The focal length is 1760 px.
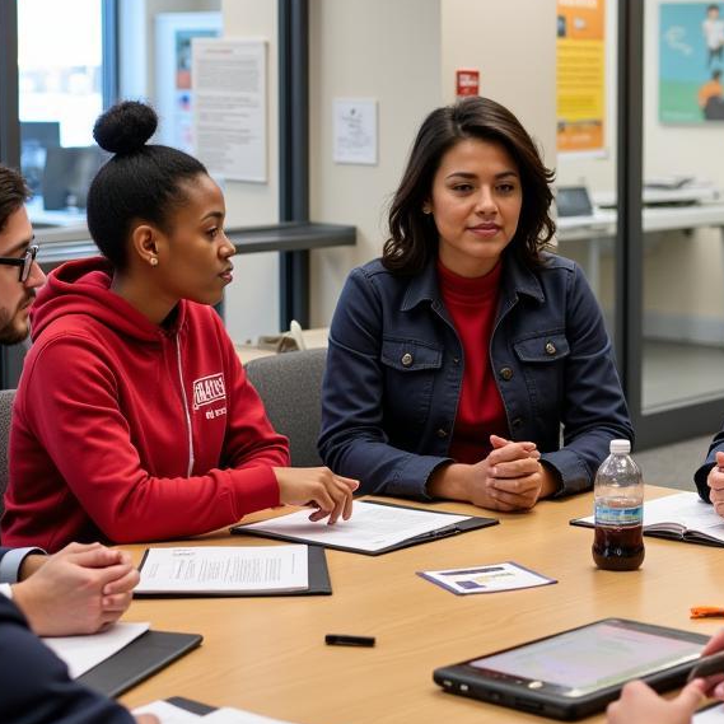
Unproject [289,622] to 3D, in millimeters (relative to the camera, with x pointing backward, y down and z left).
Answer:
(-2229, 328, 91)

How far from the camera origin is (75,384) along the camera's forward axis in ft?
8.82

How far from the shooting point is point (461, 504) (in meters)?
3.00

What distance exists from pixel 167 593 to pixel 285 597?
16 cm

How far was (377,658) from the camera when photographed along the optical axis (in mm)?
2086

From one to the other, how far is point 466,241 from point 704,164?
4.21 metres

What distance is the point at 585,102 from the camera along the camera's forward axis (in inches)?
259

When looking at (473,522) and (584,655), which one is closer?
(584,655)

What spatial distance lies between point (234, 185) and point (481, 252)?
9.68 ft

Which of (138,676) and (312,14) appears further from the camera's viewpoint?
(312,14)

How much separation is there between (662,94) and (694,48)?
32 centimetres

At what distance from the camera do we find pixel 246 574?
245cm

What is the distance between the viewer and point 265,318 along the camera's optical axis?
607 centimetres

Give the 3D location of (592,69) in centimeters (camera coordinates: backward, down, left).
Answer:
(-656, -110, -86)

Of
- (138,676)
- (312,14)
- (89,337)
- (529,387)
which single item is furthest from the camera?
(312,14)

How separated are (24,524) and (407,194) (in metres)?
0.99

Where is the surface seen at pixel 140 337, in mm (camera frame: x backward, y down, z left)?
(-2844, -39, 353)

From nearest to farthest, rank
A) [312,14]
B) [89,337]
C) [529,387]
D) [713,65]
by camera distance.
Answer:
[89,337], [529,387], [312,14], [713,65]

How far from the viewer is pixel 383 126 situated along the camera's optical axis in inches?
230

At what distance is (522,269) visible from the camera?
332 cm

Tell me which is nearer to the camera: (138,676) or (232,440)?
(138,676)

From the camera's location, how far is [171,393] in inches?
114

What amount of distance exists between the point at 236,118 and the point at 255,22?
1.10ft
